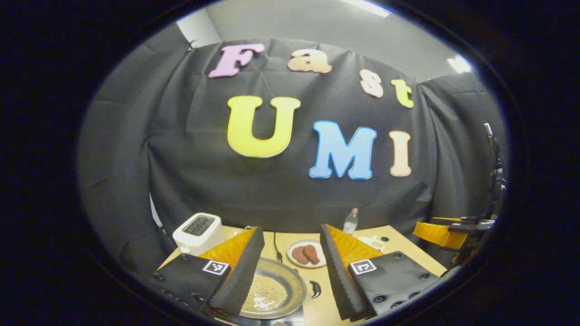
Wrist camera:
Give the 3D distance separating the spot at (211, 156) and the spot at (376, 217). Answer: 100.5 cm
the depth at the spot at (376, 217)? Answer: 73.1 cm
Can you tell how far the spot at (305, 158) is from the camera? Answer: 65.1 cm
What depth would a depth sensor at the camera report for the spot at (237, 111)? Answer: 59.9 cm
In the actual world, the spot at (385, 113) is how far from the spot at (219, 195)? Answer: 104.0 cm
